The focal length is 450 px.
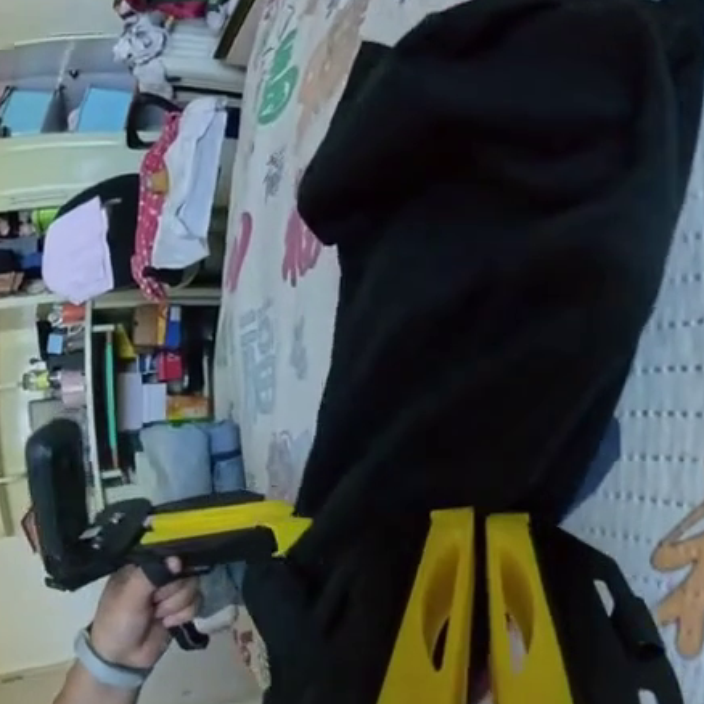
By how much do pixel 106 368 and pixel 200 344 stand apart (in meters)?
0.41

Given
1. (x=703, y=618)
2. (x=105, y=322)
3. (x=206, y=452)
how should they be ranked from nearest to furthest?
(x=703, y=618)
(x=206, y=452)
(x=105, y=322)

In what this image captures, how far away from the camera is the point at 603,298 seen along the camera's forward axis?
0.342 ft

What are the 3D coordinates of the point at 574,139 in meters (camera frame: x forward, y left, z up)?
(0.115, -0.055, 0.064)

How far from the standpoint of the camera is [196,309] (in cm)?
197.9

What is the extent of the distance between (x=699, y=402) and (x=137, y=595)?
337 mm

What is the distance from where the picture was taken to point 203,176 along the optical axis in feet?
3.38

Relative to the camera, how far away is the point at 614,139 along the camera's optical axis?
0.11 meters

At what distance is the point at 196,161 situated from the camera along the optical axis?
1.02 m

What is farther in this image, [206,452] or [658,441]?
[206,452]

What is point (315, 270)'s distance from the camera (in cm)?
32.8

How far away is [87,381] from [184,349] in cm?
43.9

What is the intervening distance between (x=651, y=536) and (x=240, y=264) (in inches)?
20.53

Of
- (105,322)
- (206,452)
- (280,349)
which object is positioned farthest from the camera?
(105,322)

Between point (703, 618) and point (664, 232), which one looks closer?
point (703, 618)

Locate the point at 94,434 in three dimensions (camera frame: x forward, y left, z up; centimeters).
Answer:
(174.3, 106.0, -24.8)

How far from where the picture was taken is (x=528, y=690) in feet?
0.17

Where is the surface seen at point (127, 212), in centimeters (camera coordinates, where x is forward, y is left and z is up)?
(134.0, 67.6, 45.1)

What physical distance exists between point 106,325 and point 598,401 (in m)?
2.06

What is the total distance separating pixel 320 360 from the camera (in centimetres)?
30.9

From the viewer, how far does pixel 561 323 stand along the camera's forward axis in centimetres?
11.3
